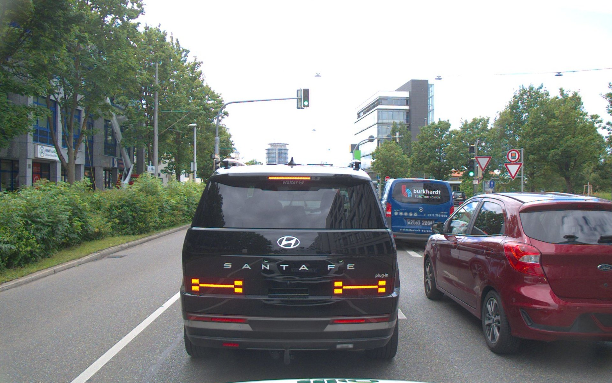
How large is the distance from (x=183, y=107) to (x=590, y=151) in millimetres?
32862

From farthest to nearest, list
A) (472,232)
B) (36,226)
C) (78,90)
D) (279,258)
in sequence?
(78,90) > (36,226) > (472,232) > (279,258)

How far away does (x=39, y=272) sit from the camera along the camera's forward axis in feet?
32.2

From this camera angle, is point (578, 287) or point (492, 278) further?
point (492, 278)

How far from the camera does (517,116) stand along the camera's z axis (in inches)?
2390

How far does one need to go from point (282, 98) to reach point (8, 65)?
40.8 feet

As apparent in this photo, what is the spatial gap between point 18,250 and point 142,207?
7.22 meters

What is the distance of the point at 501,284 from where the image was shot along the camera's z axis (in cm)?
485

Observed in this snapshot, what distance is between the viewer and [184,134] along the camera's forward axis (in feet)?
158

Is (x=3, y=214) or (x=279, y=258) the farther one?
(x=3, y=214)

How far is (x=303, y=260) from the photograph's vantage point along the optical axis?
3.71 m

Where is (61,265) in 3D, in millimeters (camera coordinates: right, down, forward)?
(-5137, 1517, 10614)

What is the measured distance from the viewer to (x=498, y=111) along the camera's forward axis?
60877 millimetres

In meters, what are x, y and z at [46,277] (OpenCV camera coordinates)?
(-4.93, 1.59, 9.59)

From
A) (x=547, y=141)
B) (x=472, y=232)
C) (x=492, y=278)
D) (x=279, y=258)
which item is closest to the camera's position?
(x=279, y=258)

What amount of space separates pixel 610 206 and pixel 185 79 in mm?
41656

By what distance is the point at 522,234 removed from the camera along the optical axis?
188 inches

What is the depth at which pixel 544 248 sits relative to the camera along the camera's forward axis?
4484 mm

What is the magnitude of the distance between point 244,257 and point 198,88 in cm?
4642

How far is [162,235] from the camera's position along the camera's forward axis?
1739cm

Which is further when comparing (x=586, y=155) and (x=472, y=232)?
(x=586, y=155)

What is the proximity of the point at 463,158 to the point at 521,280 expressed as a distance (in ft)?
183

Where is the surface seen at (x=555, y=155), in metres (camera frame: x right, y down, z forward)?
(19.72, -2.52, 41.56)
